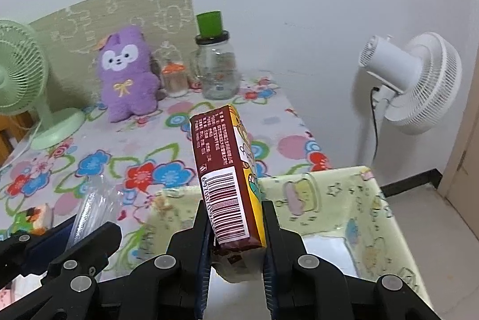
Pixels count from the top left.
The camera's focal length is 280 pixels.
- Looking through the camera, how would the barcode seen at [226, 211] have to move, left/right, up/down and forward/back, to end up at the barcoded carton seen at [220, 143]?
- left 0.3 cm, up 2.4 cm, forward 2.2 cm
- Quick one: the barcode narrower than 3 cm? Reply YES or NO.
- YES
